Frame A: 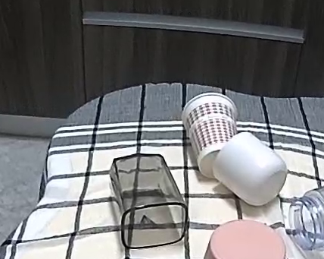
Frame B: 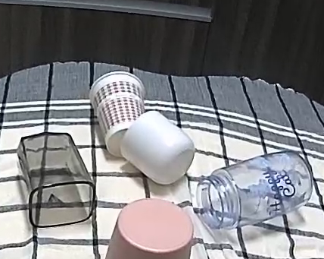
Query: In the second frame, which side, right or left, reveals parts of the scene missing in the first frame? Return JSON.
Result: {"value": "right"}
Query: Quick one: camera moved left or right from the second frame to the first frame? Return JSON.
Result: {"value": "left"}
